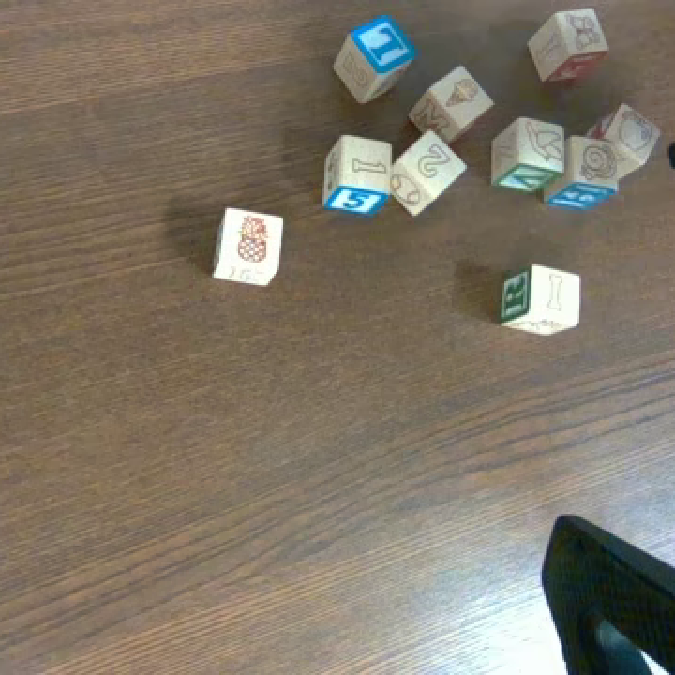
the pale cube @ (542, 289) left or right of hand	Right
the pineapple-printed cube @ (252, 231) sideways correction	Right 0.1 cm
the pineapple-printed cube @ (252, 231) ahead of fingertips along the approach axis	23.4 cm
end effector advance needed to reach the pale cube @ (542, 289)	24.4 cm
